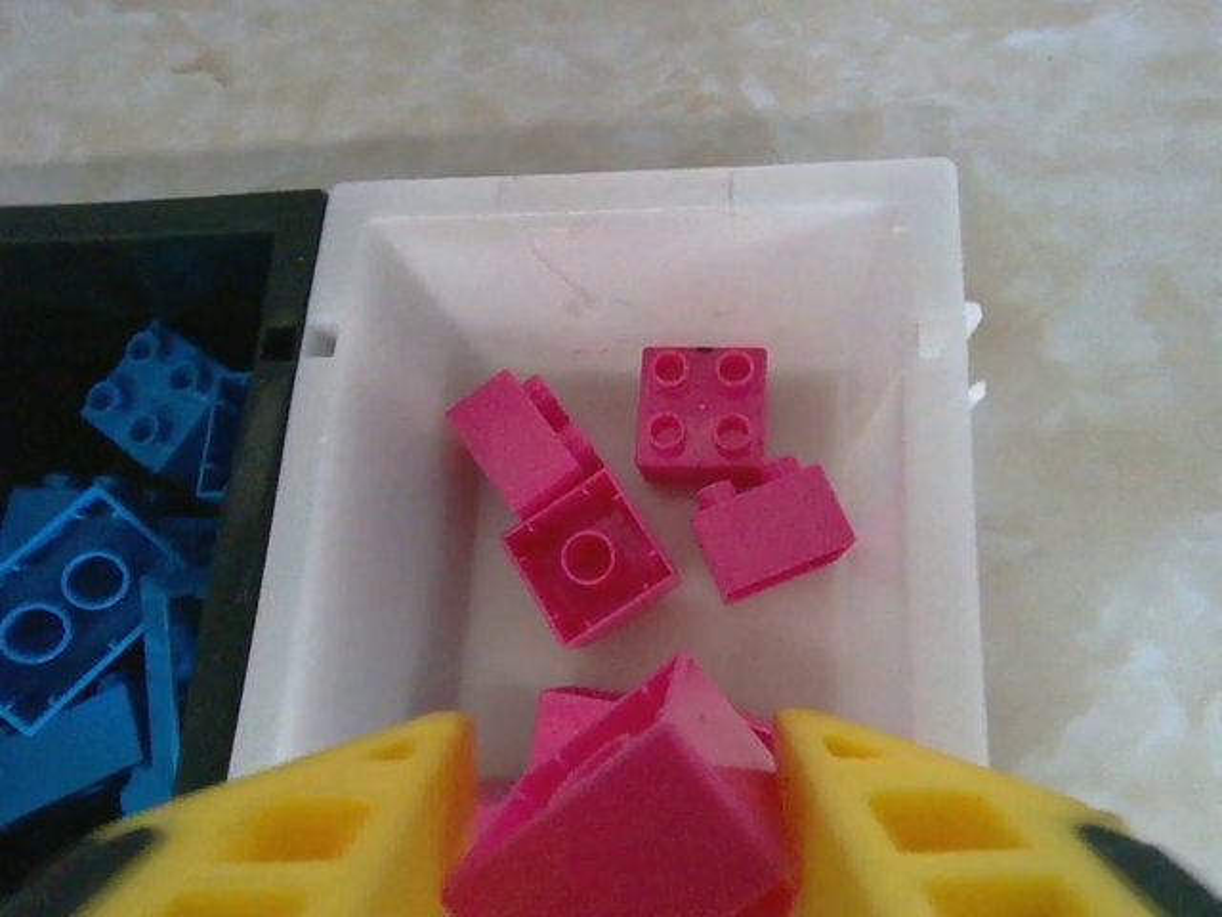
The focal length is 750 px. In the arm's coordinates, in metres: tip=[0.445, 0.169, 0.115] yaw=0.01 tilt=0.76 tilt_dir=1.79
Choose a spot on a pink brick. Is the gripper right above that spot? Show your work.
Pink brick: at (640, 841)
Where the gripper would land: (616, 750)
Error right in the image: about 0.005 m
Error up in the image: about -0.009 m
Image right, in the arm's axes = (cos(yaw), sin(yaw)) = (cos(0.01), sin(0.01)) = (1.000, 0.010)
Image up, in the arm's axes = (-sin(yaw), cos(yaw)) = (-0.010, 1.000)
Move = error right * image right + error up * image up = 0.005 * (1.000, 0.010) + (-0.009) * (-0.010, 1.000) = (0.005, -0.009) m
Target = tip + move = (0.445, 0.169) + (0.005, -0.009) = (0.450, 0.160) m
Distance to move = sqrt(0.005^2 + (-0.009)^2) = 0.010 m
Lined up (within 0.02 m)? 0.010 < 0.02, so yes
